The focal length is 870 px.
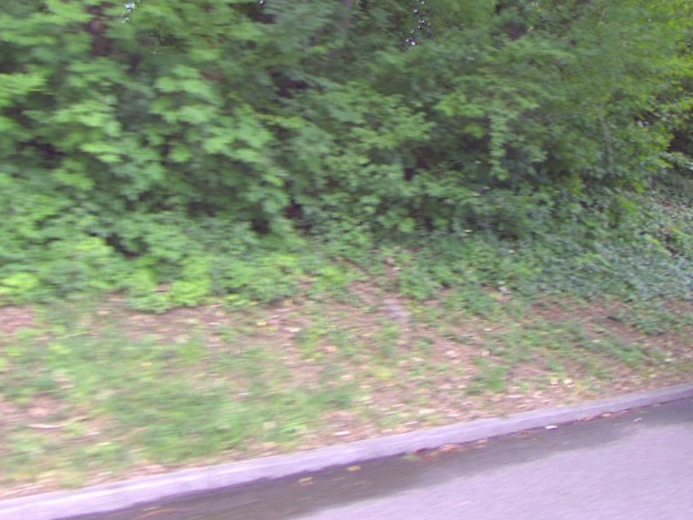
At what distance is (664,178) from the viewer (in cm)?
1427

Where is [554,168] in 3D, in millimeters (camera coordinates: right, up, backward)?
(2494, 1110, -11500)

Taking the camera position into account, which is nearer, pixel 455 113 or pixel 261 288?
pixel 261 288

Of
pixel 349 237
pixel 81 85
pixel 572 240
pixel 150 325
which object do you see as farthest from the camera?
pixel 572 240

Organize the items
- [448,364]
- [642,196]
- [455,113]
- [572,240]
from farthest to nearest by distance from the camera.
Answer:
[642,196]
[572,240]
[455,113]
[448,364]

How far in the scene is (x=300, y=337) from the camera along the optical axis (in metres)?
6.36

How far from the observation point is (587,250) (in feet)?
33.1

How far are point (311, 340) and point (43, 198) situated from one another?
2217 mm

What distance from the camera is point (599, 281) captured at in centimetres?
964

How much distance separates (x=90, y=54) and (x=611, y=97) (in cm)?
692

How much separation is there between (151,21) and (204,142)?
1.07 metres

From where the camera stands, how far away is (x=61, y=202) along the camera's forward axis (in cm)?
630

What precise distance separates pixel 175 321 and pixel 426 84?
4278 mm

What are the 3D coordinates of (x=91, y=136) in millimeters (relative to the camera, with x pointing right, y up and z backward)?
(-1849, 859, -6082)

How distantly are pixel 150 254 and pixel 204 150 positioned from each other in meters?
1.08

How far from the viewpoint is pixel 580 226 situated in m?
10.5

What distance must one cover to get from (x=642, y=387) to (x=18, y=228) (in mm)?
4829

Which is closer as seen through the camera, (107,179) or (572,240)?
(107,179)

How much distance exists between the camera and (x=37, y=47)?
6.27 metres

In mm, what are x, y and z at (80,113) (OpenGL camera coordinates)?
(-1916, 1019, -6019)

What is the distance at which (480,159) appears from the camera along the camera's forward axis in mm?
9431

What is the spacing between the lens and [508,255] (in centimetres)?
906

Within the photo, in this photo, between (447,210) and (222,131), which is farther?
(447,210)
